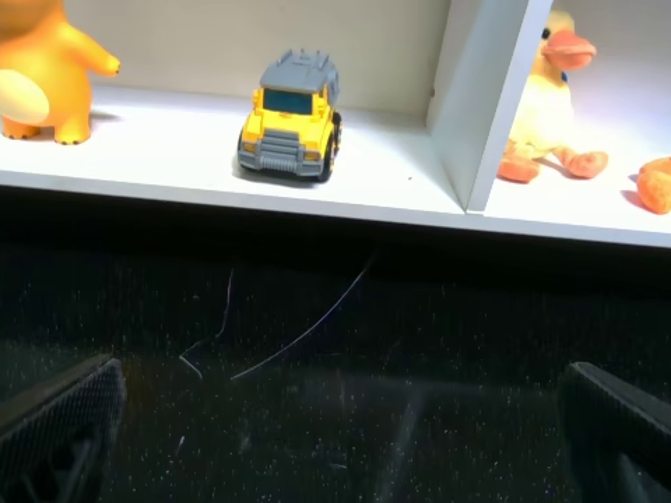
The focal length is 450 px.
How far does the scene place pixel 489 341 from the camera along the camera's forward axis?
340mm

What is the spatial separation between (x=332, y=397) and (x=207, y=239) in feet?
0.649

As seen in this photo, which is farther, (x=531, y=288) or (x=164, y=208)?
(x=164, y=208)

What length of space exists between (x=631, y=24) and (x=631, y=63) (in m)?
0.031

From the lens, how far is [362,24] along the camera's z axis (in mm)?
415

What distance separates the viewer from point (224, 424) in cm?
25.7

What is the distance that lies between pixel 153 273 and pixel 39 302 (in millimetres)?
82

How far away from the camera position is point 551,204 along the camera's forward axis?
323 mm

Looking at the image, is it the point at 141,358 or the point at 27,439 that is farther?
the point at 141,358

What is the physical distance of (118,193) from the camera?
11.55 inches

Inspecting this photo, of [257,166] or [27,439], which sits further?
[257,166]

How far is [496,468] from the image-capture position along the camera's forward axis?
25.5 centimetres

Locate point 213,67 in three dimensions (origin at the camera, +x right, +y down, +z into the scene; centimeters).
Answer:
(-11.9, -17.8, 43.3)

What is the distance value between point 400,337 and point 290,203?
0.127m

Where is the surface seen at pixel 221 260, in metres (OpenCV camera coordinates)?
(-0.098, 0.008, 0.385)

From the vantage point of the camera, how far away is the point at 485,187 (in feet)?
0.967

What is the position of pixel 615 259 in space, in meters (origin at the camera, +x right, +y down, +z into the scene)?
(0.276, 0.008, 0.459)

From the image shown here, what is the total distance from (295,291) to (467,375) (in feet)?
0.465

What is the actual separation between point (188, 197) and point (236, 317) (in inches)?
3.74

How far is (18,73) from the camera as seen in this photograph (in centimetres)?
28.3

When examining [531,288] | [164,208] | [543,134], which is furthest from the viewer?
[164,208]

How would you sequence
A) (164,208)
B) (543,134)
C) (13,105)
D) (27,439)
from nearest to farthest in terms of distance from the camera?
1. (27,439)
2. (13,105)
3. (543,134)
4. (164,208)

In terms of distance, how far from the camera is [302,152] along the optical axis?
0.938ft
